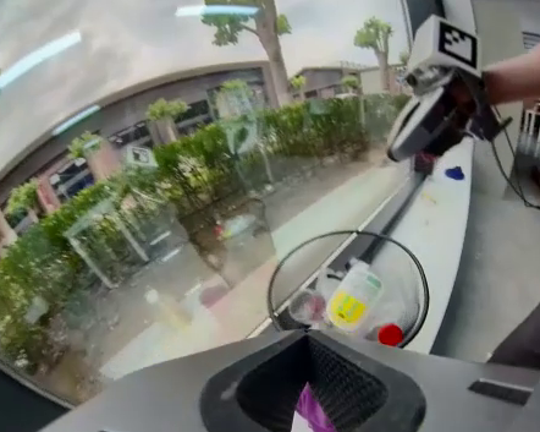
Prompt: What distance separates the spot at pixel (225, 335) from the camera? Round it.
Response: about 16 inches

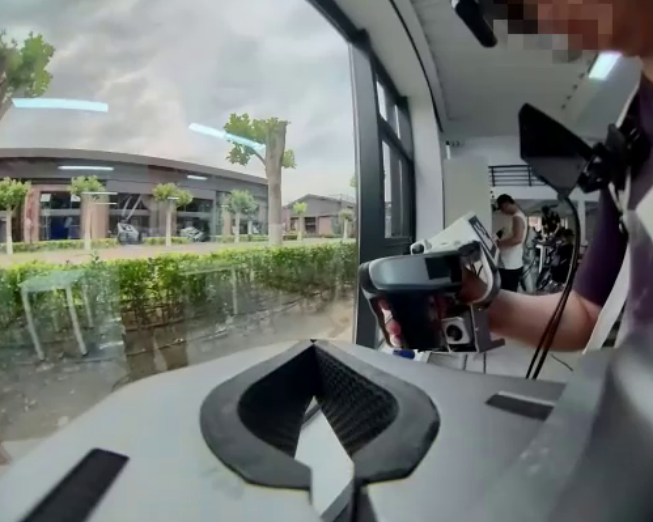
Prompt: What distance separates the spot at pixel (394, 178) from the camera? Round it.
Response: about 53 inches

